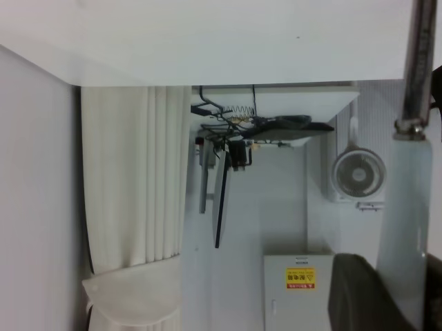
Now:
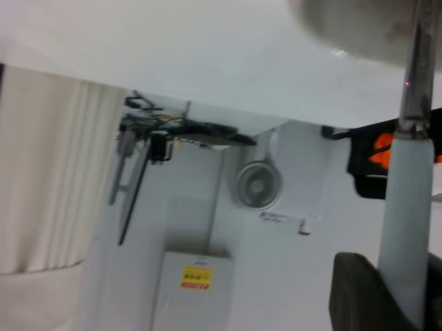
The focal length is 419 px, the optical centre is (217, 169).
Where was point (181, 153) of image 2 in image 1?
[261, 156]
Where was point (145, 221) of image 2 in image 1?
[239, 229]
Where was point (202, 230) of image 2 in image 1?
[297, 230]
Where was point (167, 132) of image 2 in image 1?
[242, 137]
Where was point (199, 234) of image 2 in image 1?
[295, 235]
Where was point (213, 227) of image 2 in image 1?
[308, 225]
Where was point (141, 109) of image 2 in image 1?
[212, 116]
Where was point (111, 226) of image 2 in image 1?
[208, 238]
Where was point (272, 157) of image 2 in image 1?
[358, 141]
